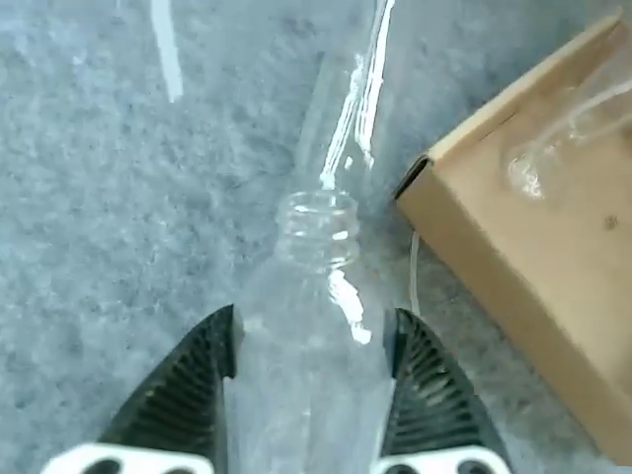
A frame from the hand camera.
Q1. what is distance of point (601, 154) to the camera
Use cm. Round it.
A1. 25cm

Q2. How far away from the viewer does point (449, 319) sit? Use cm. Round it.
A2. 20cm

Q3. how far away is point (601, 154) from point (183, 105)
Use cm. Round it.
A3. 22cm

